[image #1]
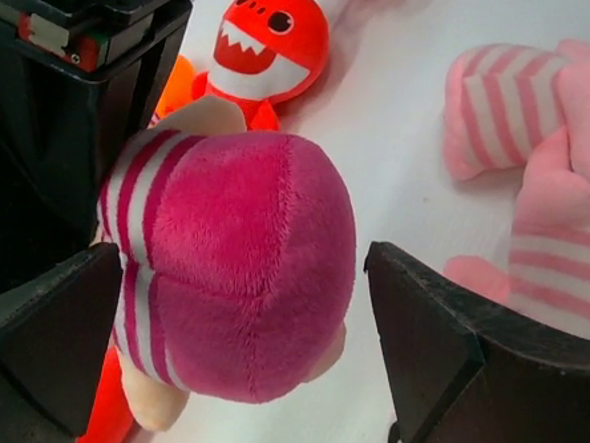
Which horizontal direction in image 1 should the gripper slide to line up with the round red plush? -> left
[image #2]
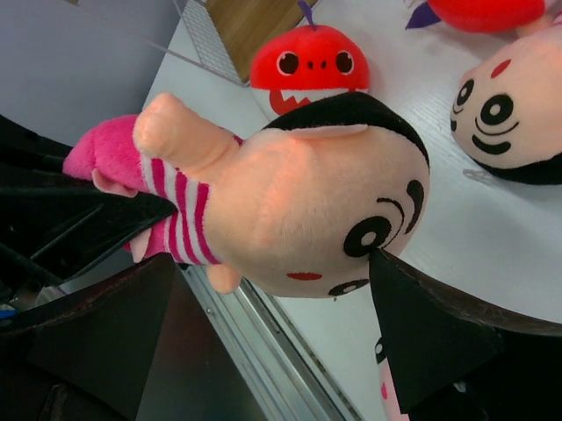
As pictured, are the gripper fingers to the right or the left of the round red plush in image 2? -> left
